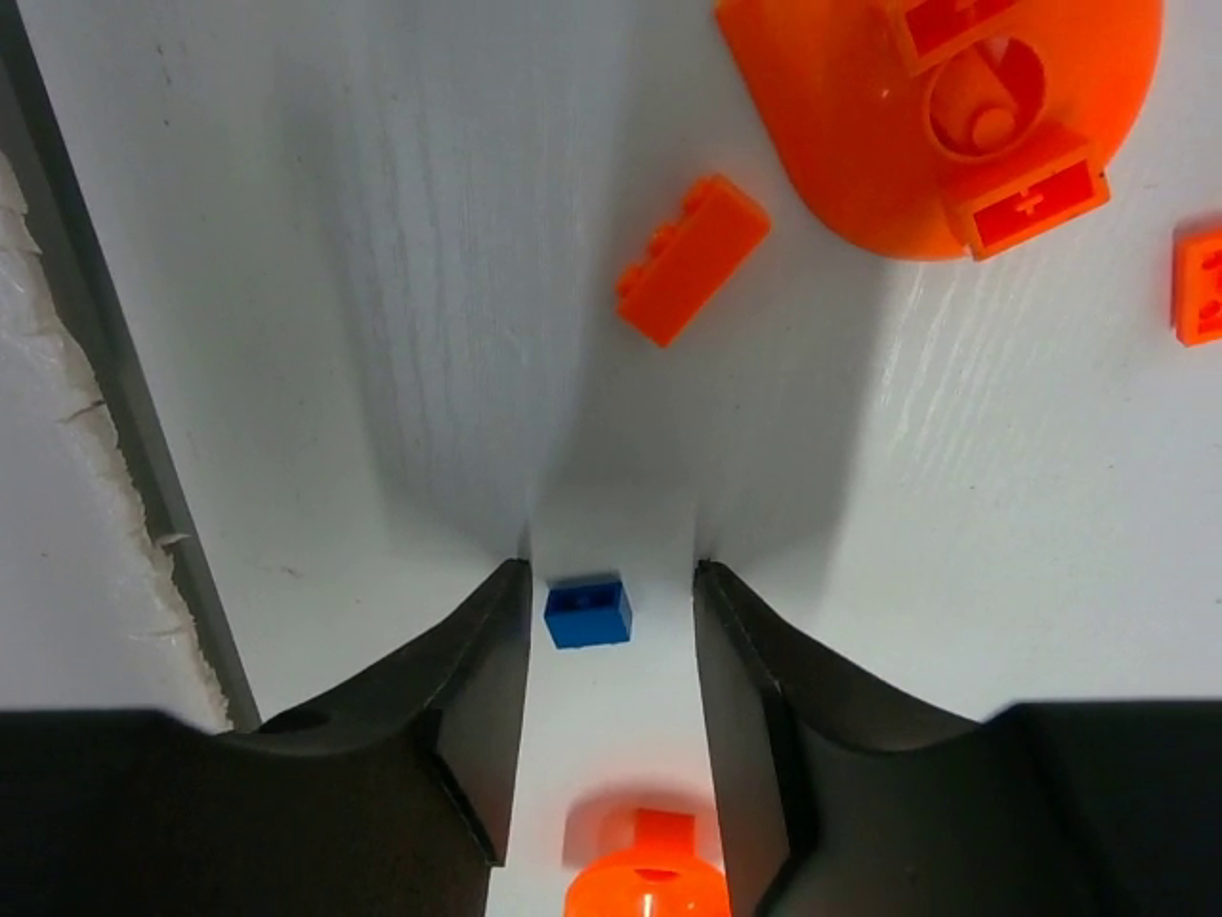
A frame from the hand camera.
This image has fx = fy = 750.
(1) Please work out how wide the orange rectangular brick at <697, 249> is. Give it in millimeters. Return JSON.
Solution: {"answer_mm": 12}
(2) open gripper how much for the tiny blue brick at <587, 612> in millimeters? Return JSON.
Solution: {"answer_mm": 18}
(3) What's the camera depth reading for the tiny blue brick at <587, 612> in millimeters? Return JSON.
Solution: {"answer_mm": 149}
